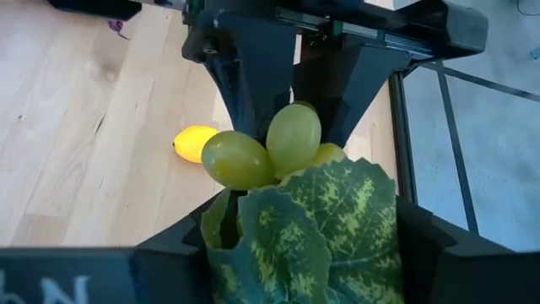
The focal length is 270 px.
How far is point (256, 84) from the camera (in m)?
0.10
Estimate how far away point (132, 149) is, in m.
0.36
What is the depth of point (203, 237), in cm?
6.5
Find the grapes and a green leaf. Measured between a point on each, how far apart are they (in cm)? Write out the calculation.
Grapes: pixel (290, 138), depth ~ 9.2 cm
Green leaf: pixel (312, 220), depth ~ 6.9 cm
Gap across the image ~ 2.2 cm
Depth gap = 9.2 - 6.9 = 2.3 cm
Total distance = sqrt(gap across the image**2 + depth gap**2) = sqrt(2.2**2 + 2.3**2) = 3.2 cm
